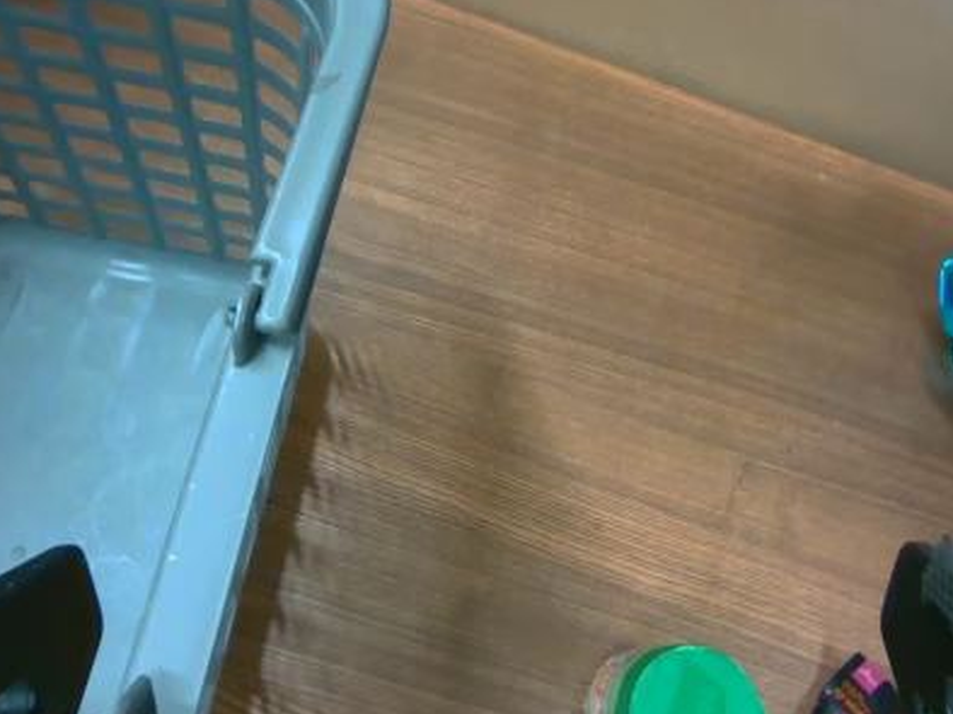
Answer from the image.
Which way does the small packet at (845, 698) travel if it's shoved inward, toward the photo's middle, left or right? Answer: left
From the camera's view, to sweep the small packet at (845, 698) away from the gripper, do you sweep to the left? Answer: no
